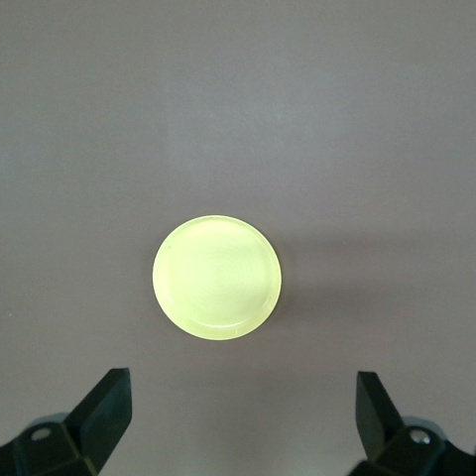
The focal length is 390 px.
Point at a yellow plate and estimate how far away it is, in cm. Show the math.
Position in the image: (215, 267)
Edges: (171, 232), (262, 323)
Apparent span = √((262 − 171)² + (323 − 232)²) = 129 px
True span ≈ 18.5 cm
Depth = focal length × true span / apparent span = 390 × 18.5 / 129 = 55.9 cm
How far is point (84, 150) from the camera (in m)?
0.545
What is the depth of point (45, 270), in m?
0.573
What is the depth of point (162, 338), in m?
0.588
